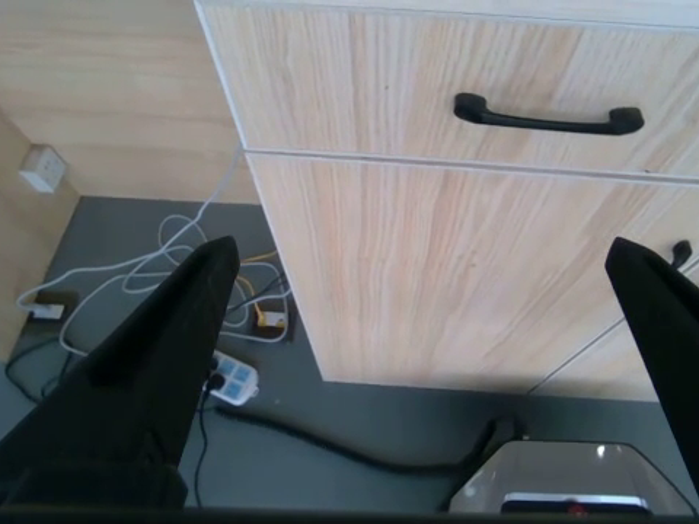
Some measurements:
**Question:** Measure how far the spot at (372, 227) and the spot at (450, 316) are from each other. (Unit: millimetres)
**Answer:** 236

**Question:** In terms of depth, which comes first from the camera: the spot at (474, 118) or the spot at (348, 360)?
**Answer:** spot at (474, 118)

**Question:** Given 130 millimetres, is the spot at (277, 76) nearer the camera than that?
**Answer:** no

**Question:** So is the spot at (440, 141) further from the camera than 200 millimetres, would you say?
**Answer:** yes

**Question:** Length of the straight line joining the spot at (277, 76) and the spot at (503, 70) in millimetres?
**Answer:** 143

